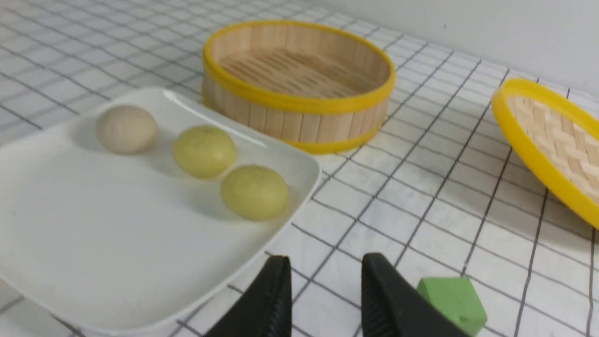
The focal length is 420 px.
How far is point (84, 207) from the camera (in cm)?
34.3
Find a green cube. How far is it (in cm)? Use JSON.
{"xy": [448, 291], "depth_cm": 28.4}
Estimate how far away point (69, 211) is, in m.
0.338
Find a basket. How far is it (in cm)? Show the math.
Pixel: (300, 78)
Endpoints: (206, 43), (385, 115)
Apparent size = sqrt((385 - 206)^2 + (115 - 43)^2) = 193 px
Actual size ≈ 21.7 cm
Distance = focal length * actual size / apparent size = 420 * 21.7 / 193 = 47.2 cm
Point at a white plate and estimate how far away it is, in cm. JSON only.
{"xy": [125, 242], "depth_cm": 31.9}
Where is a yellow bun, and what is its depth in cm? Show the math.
Pixel: (254, 191)
Endpoints: (221, 192), (288, 192)
Apparent size = 288 - 221 = 67 px
Actual size ≈ 5.4 cm
Distance = focal length * actual size / apparent size = 420 * 5.4 / 67 = 33.9 cm
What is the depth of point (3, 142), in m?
0.419
